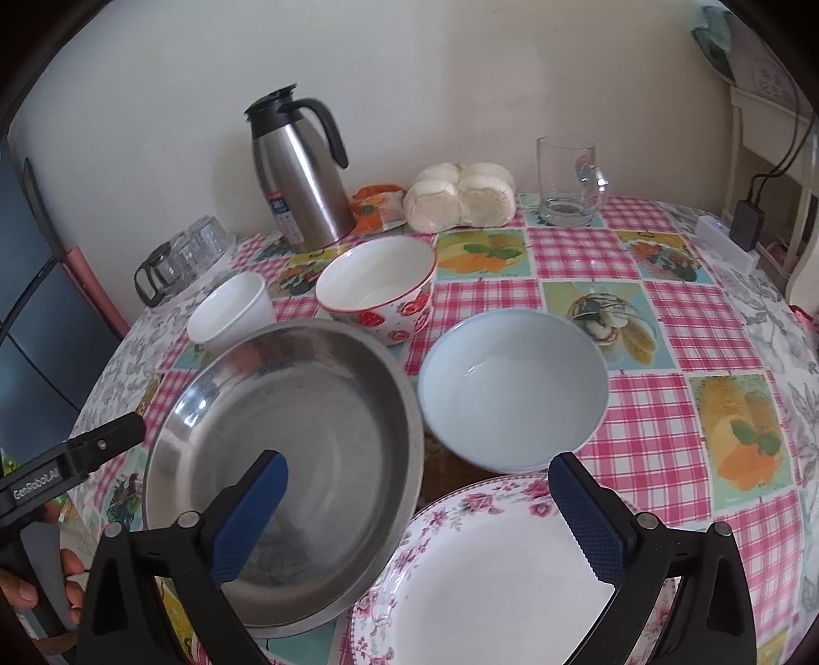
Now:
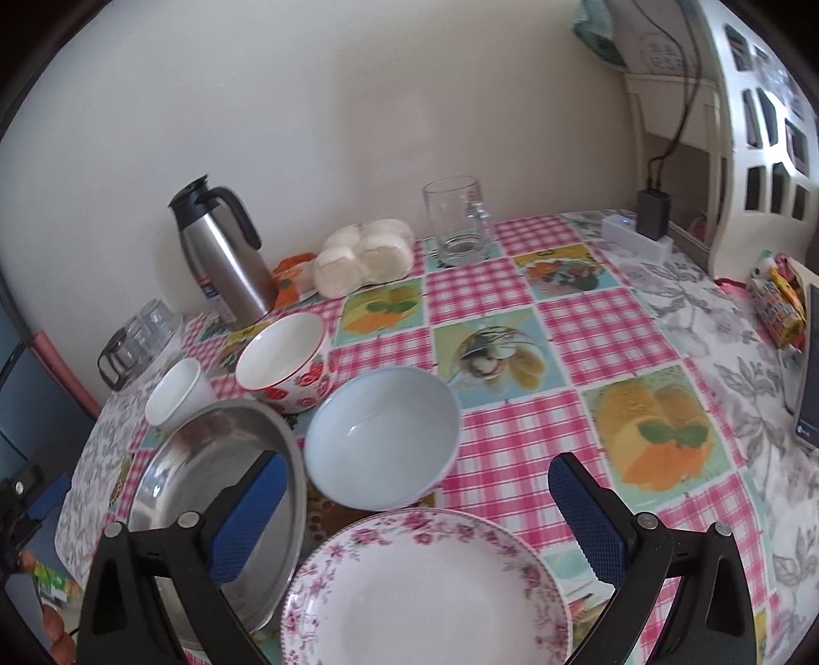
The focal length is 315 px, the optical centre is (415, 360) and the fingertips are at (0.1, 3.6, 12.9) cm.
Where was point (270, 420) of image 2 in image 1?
[366, 347]
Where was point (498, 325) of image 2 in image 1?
[608, 293]
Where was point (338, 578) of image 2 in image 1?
[429, 550]
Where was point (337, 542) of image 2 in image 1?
[443, 508]
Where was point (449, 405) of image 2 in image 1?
[595, 362]
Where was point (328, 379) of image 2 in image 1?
[427, 314]
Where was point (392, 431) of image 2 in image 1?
[521, 380]
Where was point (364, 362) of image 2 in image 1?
[464, 303]
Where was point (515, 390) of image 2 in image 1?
[629, 362]
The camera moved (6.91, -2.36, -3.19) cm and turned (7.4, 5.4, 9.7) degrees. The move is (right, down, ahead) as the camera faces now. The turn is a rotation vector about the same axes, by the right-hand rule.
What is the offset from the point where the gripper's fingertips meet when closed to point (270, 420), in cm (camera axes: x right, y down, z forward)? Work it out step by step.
In image 1: (366, 347)
Lens distortion: too large to triangulate
Depth ≈ 23.7 cm
Right of the camera ≈ -11.9 cm
Down from the camera ≈ 5.0 cm
From the fingertips = (right, down, depth) - fingertips = (-11.9, 5.0, 23.7) - (0.1, 3.6, 12.9) = (-12.0, 1.4, 10.8) cm
Between the fingers? no
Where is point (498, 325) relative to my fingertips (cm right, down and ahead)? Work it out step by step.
In image 1: (608, 293)
Lens distortion: too large to triangulate
Depth ≈ 32.8 cm
Right of the camera ≈ 8.9 cm
Down from the camera ≈ -3.8 cm
From the fingertips = (right, down, depth) - fingertips = (8.9, -3.8, 32.8) - (0.1, 3.6, 12.9) = (8.8, -7.4, 19.9) cm
Between the fingers? no
